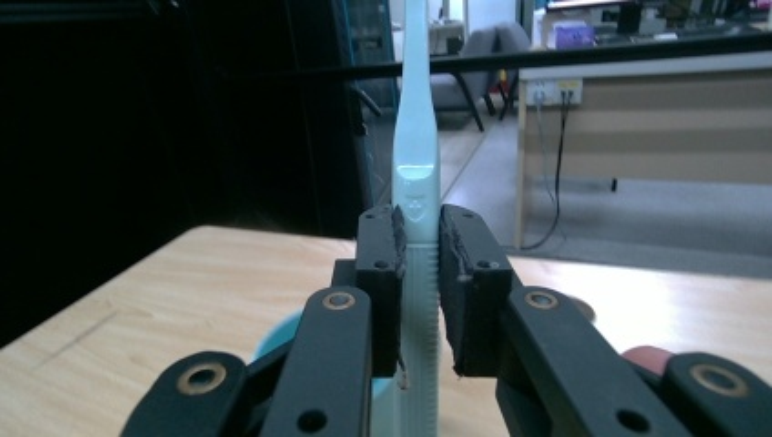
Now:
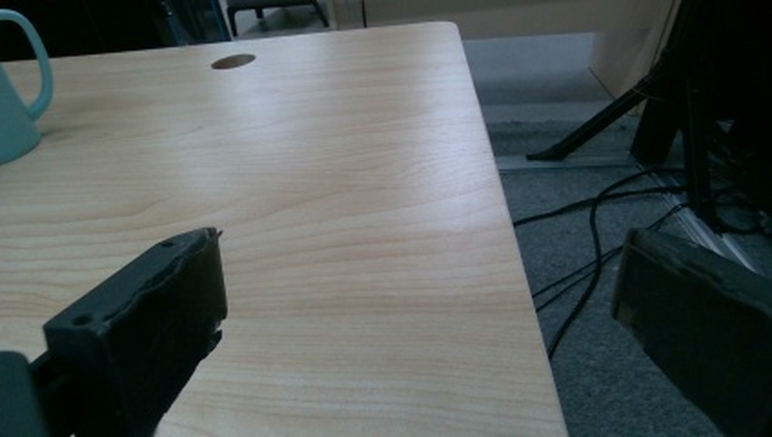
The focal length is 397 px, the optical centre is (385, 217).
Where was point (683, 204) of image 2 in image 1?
out of view
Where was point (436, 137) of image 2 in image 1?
out of view
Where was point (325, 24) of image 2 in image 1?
[480, 128]
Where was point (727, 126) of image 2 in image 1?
out of view
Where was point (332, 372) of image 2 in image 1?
out of view
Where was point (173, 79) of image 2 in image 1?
hidden
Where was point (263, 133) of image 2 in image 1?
out of view
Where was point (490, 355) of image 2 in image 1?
out of view
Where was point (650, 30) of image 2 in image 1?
out of view
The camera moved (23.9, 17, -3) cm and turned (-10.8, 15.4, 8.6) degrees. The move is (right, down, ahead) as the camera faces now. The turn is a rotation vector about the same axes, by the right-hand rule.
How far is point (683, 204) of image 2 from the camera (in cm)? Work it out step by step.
Match in image 1: out of view, so can't triangulate
Depth by eye: about 110.6 cm
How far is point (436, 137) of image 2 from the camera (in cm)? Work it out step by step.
Match in image 1: out of view, so can't triangulate
Depth by eye: about 26.3 cm
